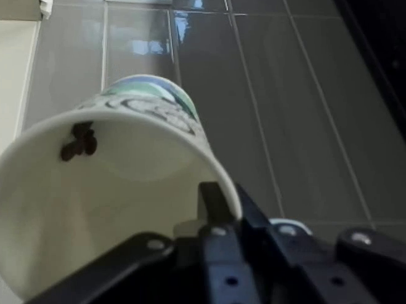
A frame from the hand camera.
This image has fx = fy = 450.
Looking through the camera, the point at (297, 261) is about 4.4 inches away.
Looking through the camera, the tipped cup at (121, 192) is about 8.6 inches away.
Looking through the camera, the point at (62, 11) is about 27.0 inches away.
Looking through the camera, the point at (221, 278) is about 3.9 inches away.
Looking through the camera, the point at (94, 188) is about 8.4 inches away.
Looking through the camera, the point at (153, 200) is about 8.6 inches away.
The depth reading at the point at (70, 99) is 23.1 inches.
